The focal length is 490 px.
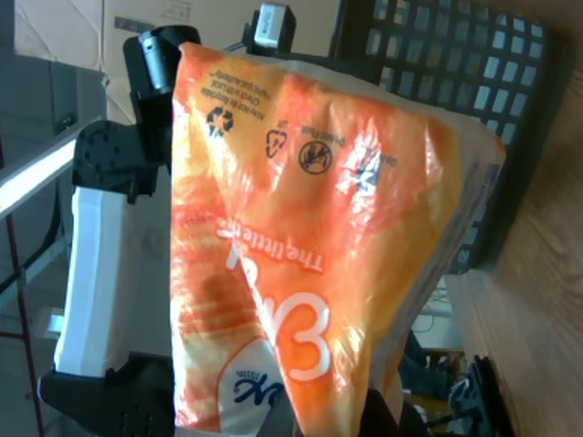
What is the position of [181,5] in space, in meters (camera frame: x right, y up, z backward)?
(-0.174, 0.344, -0.822)

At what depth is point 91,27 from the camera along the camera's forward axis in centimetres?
84.2

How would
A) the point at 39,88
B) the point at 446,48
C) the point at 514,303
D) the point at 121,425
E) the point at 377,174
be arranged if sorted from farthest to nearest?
the point at 39,88, the point at 514,303, the point at 446,48, the point at 121,425, the point at 377,174

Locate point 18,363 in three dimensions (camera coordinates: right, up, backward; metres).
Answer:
(-1.952, -1.054, -3.708)

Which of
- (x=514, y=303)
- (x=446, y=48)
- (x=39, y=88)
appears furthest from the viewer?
(x=39, y=88)

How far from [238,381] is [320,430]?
0.111 feet

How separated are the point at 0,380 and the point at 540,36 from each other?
403.3cm

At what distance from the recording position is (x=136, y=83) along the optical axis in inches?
18.44

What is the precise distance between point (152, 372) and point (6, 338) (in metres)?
3.600

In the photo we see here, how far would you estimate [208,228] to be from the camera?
9.9cm

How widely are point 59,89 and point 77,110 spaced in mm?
139

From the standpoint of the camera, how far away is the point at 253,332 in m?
0.103

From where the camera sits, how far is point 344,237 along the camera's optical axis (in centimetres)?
8.2

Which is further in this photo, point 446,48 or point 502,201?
point 502,201

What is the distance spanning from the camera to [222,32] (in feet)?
2.702

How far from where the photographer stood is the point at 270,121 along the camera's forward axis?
89mm

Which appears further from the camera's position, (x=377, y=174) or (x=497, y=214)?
(x=497, y=214)

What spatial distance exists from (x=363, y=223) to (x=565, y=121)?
55.2 cm

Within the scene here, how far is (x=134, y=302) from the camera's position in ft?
1.630

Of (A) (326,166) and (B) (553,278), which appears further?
(B) (553,278)

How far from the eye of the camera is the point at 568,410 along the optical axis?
1.371 feet

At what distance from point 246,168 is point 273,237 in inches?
0.54

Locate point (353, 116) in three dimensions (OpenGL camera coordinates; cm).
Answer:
(1.1, 1.7, -8.2)
